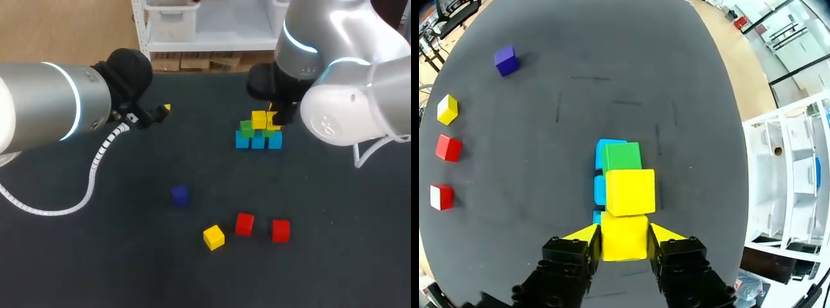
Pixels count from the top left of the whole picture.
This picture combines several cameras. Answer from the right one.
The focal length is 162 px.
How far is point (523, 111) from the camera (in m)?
0.164
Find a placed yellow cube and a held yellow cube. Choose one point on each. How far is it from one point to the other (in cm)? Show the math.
Placed yellow cube: at (631, 191), depth ~ 10.4 cm
Held yellow cube: at (624, 248), depth ~ 10.4 cm
Gap across the image ~ 4.2 cm
Depth gap = 10.4 - 10.4 = 0.0 cm
Straight-line distance = sqrt(gap across the image**2 + depth gap**2) = sqrt(4.2**2 + 0.0**2) = 4.2 cm
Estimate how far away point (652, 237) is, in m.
0.094
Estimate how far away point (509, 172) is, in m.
0.154
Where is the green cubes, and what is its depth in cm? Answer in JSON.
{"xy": [623, 154], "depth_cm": 13.6}
